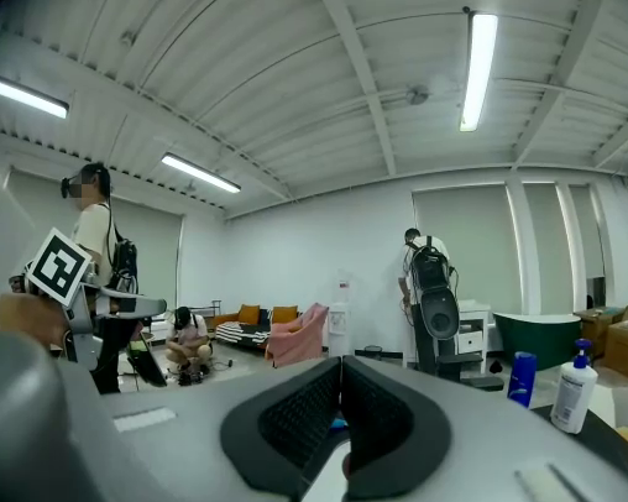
Comparing the surface at x=240, y=212 with the surface at x=487, y=230, the nearer to the camera is the surface at x=487, y=230.
Comparing the surface at x=482, y=331 with the surface at x=509, y=233, the nearer to the camera is the surface at x=482, y=331.
Of the surface at x=314, y=104 and the surface at x=255, y=327, the one sitting further away is the surface at x=255, y=327.
Measured in 3D, the distance from the surface at x=509, y=233 to the surface at x=487, y=230 is 36 cm.
The camera is separated from the surface at x=277, y=145 by 223 cm.
